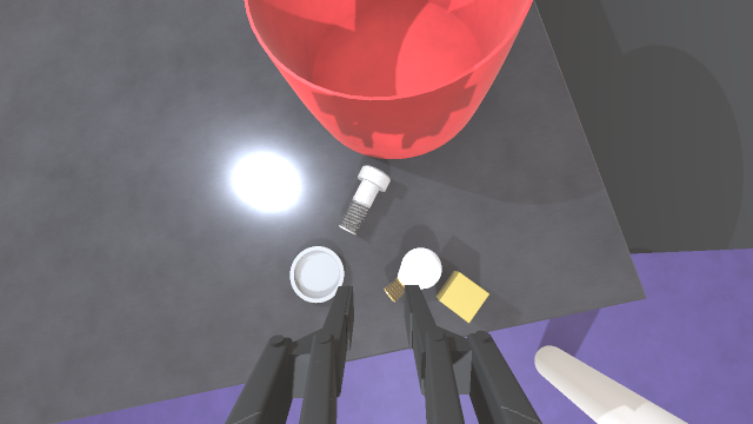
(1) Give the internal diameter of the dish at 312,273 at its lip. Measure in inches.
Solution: 2
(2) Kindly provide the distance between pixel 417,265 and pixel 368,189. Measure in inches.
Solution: 3
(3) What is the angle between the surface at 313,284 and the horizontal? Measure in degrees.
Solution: 1
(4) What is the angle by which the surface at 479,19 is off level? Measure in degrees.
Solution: 85
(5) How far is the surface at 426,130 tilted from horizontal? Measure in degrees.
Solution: 87
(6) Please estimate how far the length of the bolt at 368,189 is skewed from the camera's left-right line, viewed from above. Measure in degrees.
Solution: 63
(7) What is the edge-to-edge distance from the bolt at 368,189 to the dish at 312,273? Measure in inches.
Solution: 1
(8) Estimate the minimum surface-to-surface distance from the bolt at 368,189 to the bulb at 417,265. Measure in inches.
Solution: 2
